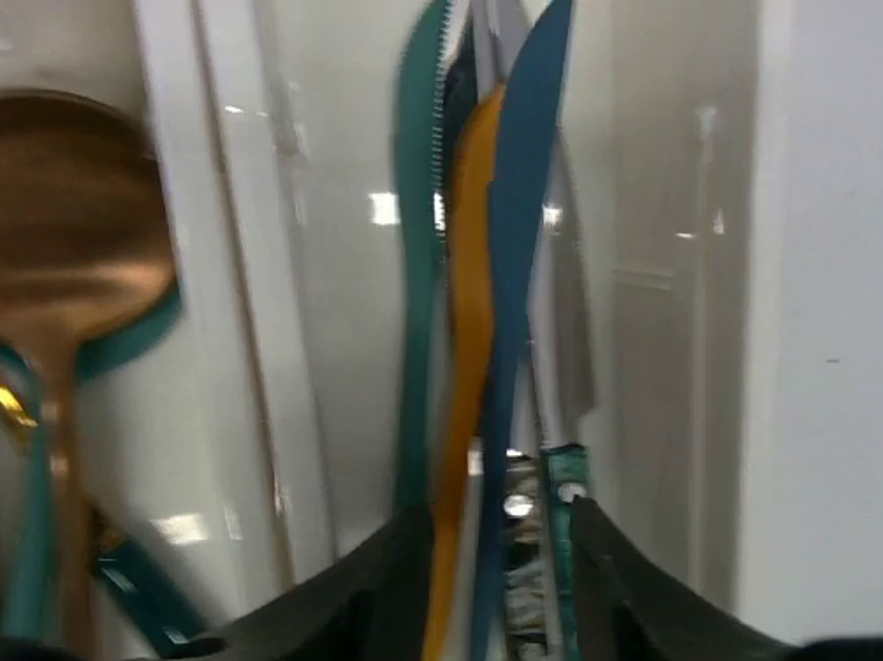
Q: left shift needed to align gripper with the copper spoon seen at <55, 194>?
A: yes
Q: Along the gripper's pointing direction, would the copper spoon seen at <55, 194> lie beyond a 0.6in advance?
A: yes
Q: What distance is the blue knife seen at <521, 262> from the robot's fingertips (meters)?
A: 0.057m
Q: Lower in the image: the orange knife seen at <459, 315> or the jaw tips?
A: the jaw tips
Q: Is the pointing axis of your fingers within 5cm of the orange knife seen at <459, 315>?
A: yes
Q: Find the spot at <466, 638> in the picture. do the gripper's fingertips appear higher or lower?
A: higher
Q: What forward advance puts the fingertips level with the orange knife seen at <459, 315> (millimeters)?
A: 43mm
